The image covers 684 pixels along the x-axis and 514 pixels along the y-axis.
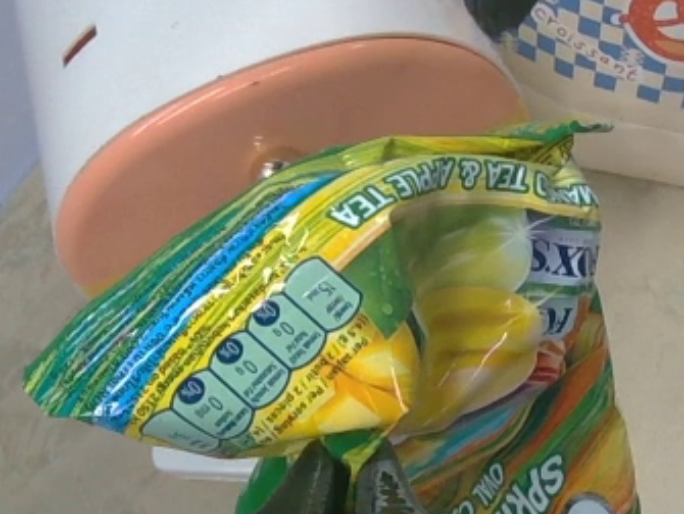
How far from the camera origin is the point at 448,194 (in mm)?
149

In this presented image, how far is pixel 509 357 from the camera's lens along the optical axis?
0.519 feet

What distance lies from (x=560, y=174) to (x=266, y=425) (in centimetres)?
8.4

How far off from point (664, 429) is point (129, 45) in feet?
1.161

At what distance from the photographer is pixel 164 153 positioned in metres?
0.312

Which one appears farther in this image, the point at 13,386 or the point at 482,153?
the point at 13,386

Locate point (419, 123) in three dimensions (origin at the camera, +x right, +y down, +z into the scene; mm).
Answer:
(33, -56, 343)

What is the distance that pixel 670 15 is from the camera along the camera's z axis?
1.207 feet

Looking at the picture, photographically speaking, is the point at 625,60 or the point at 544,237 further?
the point at 625,60

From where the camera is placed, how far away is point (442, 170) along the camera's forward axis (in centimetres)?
14.7

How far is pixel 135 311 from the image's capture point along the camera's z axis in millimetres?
130

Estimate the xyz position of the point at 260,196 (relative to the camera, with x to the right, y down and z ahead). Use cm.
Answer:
(-1.4, -1.0, 14.0)

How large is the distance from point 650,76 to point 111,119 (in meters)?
0.266

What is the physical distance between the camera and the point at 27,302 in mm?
588

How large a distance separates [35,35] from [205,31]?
10.5 centimetres

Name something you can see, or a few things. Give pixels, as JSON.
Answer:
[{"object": "packet", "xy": [425, 317]}]

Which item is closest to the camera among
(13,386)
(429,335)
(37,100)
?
(429,335)

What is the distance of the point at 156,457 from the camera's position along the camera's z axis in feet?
1.570
